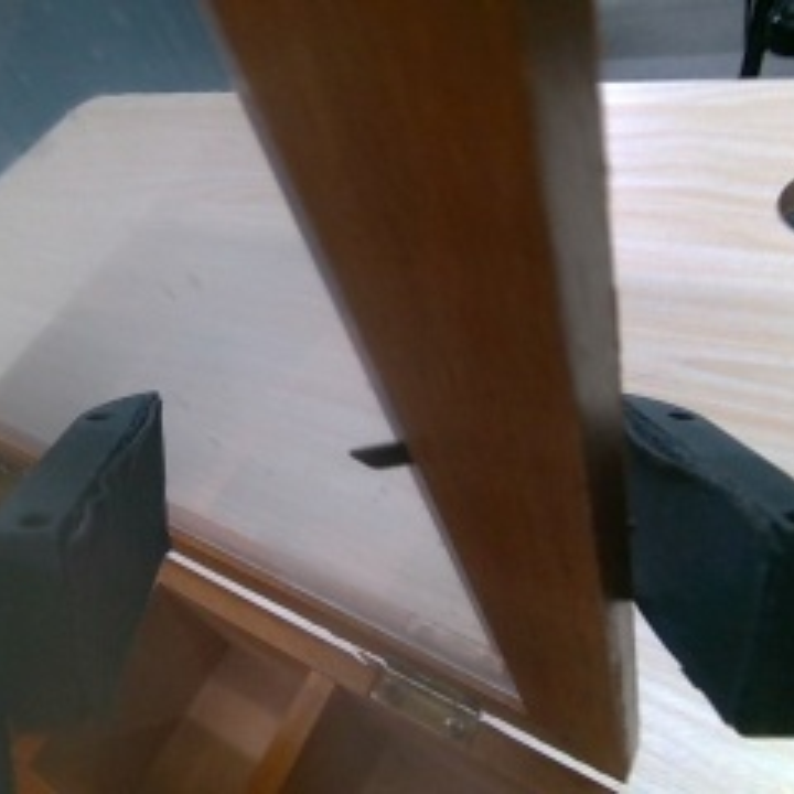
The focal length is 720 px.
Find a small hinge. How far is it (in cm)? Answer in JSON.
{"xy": [411, 696], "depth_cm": 16.7}
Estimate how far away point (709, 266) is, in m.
0.273
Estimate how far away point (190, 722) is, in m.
0.230
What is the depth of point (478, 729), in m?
0.158
